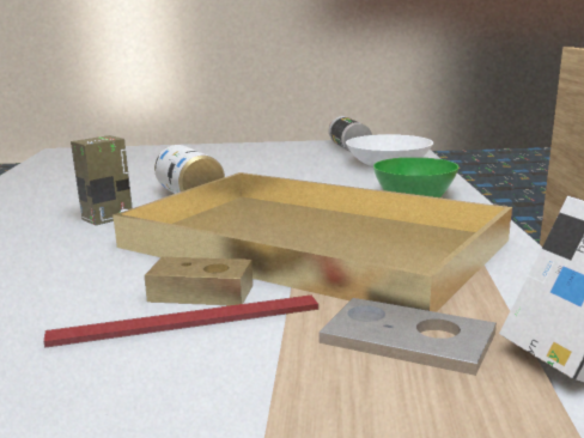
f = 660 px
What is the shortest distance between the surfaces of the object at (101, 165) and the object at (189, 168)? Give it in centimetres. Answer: 7
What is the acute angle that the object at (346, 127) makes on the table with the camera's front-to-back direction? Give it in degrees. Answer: 13
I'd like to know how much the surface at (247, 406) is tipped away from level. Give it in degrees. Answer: 0
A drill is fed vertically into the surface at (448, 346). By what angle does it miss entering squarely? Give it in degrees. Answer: 0
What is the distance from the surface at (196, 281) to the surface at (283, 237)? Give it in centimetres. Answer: 20
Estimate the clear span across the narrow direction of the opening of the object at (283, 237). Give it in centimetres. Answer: 24
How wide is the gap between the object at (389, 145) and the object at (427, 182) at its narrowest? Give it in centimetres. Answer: 9
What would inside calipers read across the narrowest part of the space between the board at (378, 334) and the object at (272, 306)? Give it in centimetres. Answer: 3
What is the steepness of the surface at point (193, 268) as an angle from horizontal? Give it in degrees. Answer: 2
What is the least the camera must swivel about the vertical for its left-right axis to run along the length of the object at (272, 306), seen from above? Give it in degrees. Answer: 15
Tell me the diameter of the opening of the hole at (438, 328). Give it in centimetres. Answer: 4
